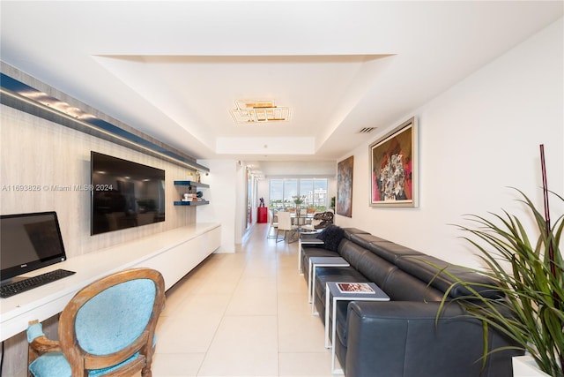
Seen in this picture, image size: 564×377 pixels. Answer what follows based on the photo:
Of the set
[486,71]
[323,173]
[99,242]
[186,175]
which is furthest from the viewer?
[323,173]

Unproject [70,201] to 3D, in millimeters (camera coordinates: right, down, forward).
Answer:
(-2068, 129, 2092)

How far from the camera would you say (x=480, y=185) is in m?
1.71

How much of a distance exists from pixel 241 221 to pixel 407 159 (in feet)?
17.9

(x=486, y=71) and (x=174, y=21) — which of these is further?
(x=486, y=71)

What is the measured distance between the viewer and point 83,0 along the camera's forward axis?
1126 millimetres

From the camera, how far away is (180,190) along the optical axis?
459cm

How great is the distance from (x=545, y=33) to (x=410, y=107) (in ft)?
3.72

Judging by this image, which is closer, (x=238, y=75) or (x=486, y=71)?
(x=486, y=71)

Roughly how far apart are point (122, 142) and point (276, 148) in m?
2.96

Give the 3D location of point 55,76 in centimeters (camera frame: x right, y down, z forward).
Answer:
(-189, -94, 179)

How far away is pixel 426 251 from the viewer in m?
2.33

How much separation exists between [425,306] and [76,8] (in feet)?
8.89

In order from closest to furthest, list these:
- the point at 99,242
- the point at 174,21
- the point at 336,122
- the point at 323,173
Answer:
the point at 174,21 → the point at 99,242 → the point at 336,122 → the point at 323,173

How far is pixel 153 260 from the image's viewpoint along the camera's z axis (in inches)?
98.8

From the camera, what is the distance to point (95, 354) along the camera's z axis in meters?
1.18

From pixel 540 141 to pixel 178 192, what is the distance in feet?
16.2

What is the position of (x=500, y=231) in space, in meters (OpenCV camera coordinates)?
(1.11, 0.22, 1.09)

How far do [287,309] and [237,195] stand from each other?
12.8 feet

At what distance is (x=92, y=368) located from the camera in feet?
3.82

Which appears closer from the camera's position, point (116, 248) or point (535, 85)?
point (535, 85)

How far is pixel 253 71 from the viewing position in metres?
2.39

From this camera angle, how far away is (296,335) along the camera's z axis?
230cm
